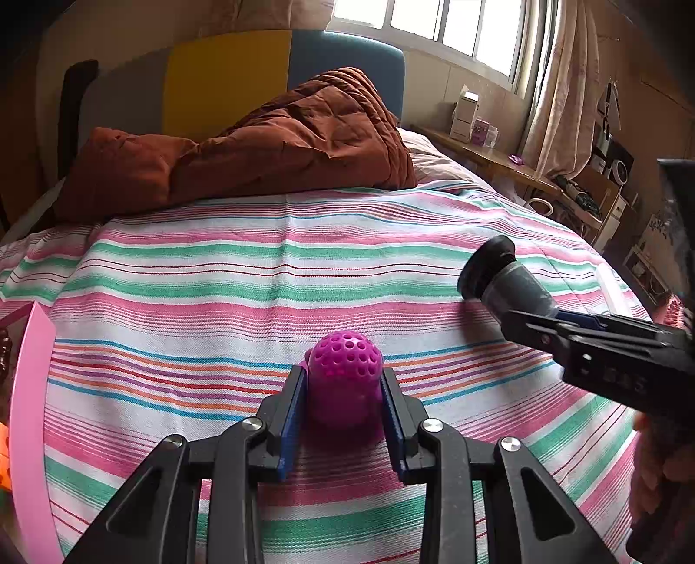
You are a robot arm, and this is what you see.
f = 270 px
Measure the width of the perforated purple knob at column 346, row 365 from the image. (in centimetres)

2.8 centimetres or so.

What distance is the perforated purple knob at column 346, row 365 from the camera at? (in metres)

Around 0.094 metres.

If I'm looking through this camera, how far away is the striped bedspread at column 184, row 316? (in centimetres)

14.0 centimetres, roughly.

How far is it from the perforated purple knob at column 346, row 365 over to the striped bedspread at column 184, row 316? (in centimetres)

Just about 10.7 centimetres.

